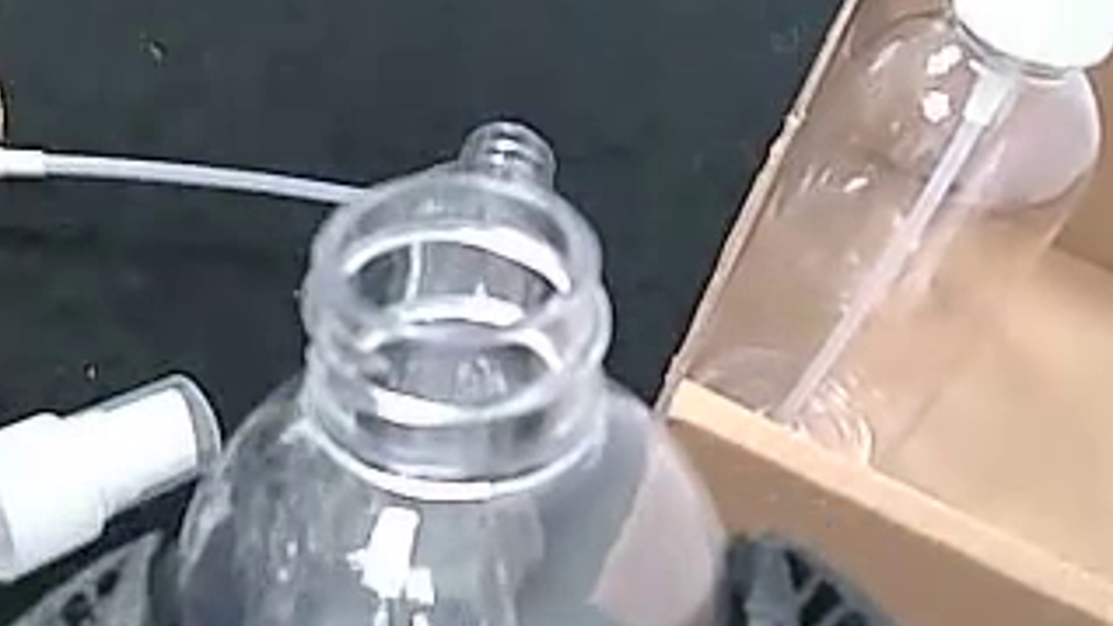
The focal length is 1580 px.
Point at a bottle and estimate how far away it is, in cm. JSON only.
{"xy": [943, 148], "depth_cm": 24.8}
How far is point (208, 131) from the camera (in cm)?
34.9
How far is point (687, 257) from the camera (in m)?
0.351
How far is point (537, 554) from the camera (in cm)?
11.0
